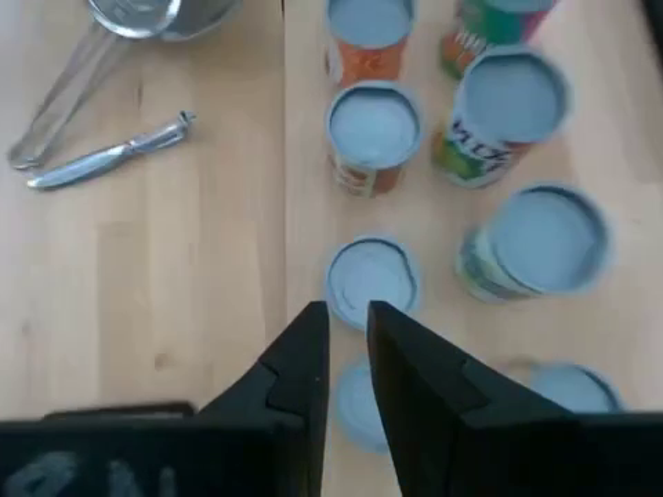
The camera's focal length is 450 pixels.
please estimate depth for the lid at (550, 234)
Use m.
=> 0.250 m.
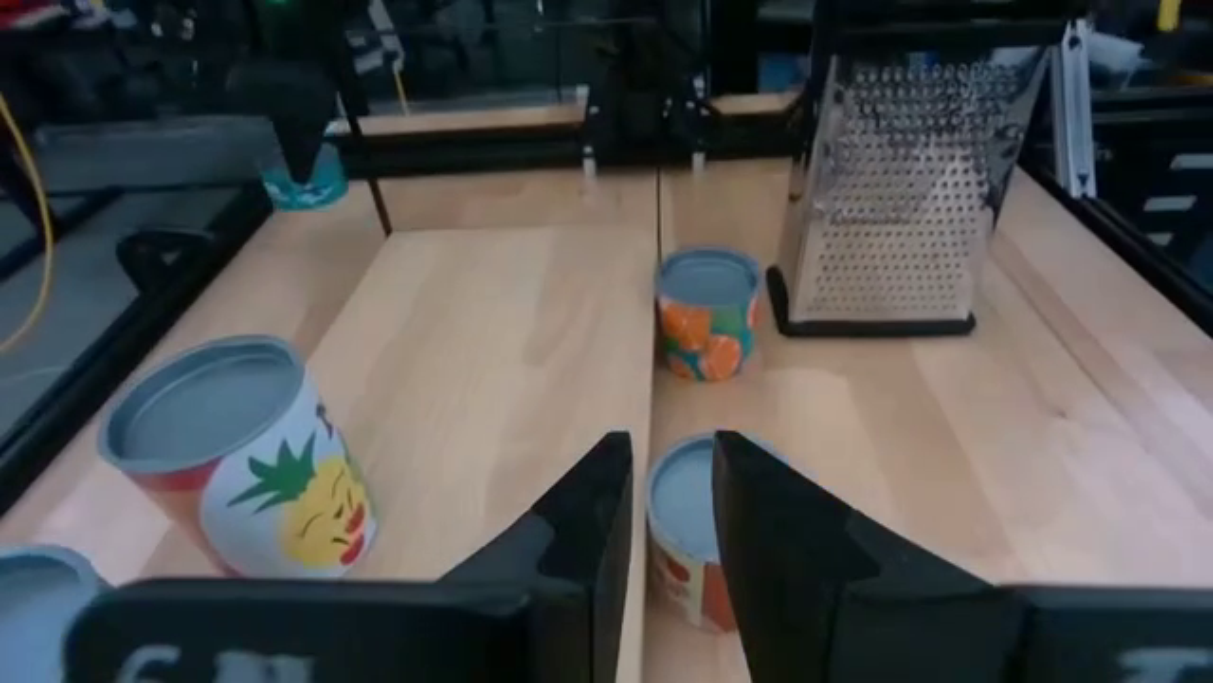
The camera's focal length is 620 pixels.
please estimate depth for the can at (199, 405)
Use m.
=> 0.219 m.
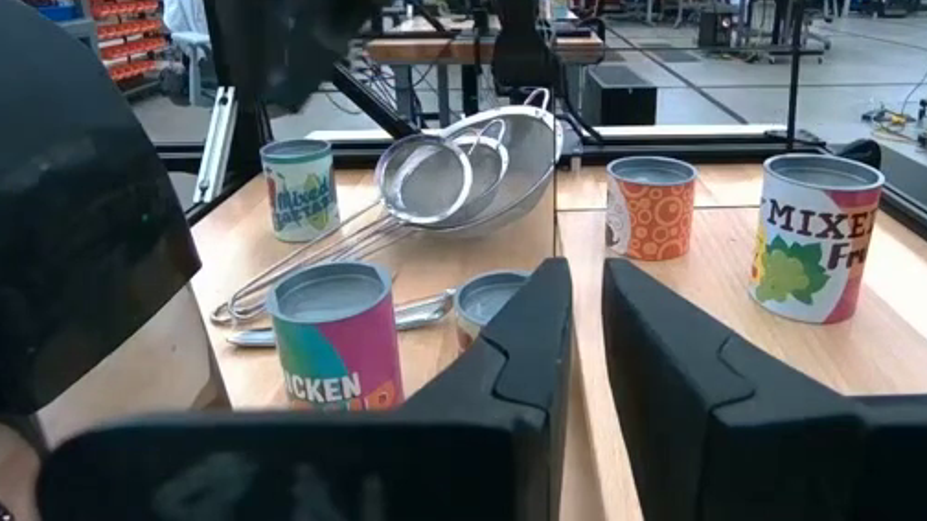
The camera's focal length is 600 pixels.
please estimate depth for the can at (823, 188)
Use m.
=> 0.321 m.
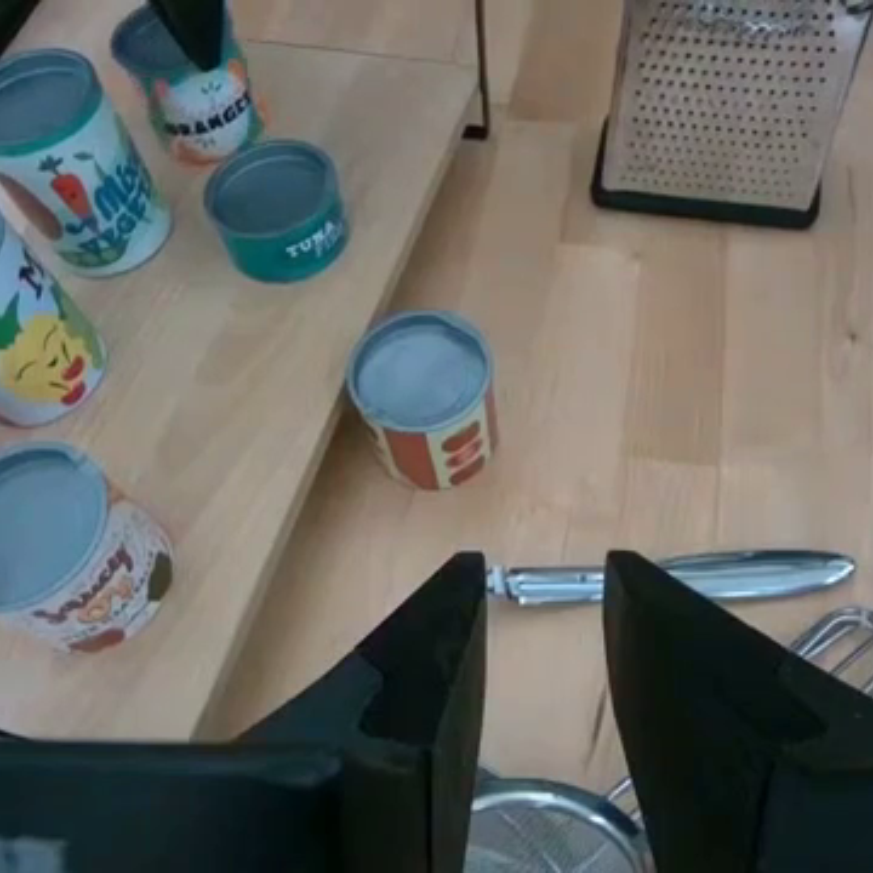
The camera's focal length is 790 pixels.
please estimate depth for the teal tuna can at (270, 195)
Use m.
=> 0.380 m.
